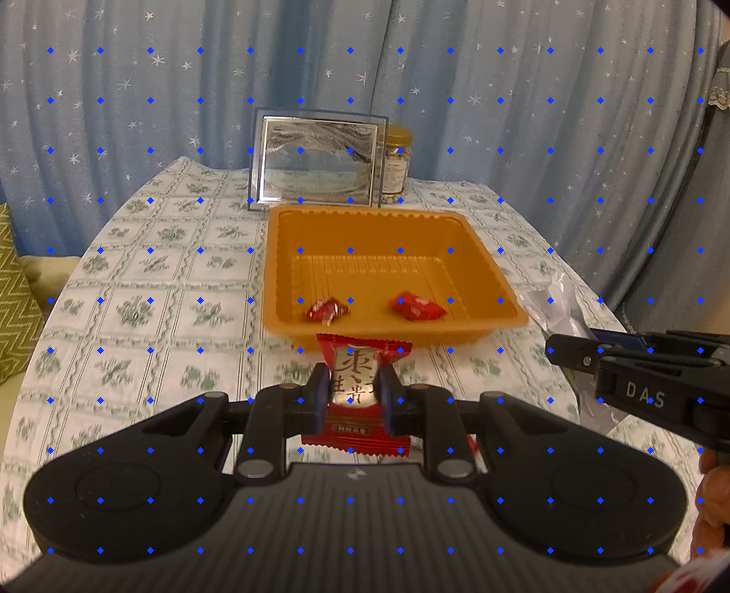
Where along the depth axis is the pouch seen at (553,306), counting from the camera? 194 mm
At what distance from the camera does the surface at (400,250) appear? 478 mm
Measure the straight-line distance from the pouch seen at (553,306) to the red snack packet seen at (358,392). 140 mm
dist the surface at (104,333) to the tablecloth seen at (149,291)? 81 mm
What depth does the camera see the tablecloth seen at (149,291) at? 368 mm
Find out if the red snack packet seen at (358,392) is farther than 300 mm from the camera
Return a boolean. false
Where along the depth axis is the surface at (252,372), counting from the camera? 314 mm
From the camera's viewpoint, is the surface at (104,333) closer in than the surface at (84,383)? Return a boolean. false
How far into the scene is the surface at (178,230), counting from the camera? 476 mm
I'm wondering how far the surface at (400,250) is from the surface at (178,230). 341 mm
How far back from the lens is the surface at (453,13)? 572 mm
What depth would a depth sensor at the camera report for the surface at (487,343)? 383 mm
